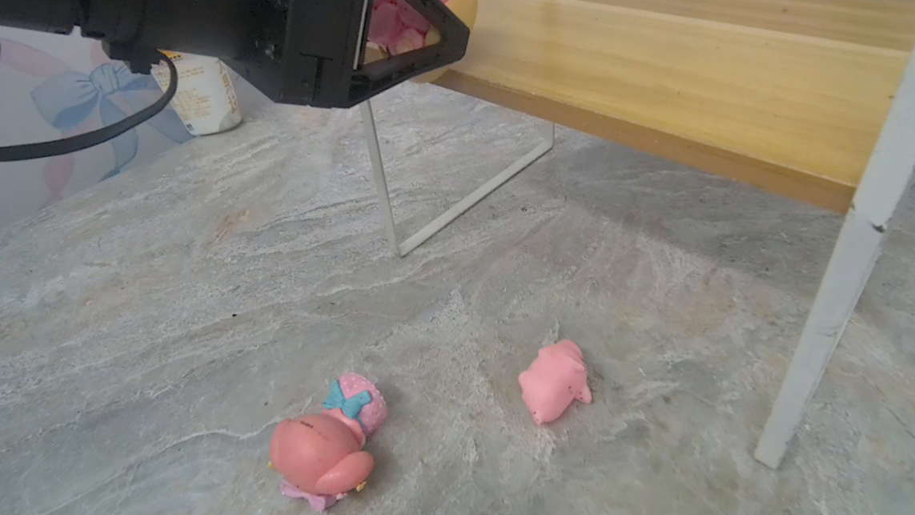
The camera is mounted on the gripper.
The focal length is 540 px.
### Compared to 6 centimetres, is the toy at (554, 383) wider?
Nope

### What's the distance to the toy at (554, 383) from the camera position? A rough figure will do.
About 30 centimetres from the camera.

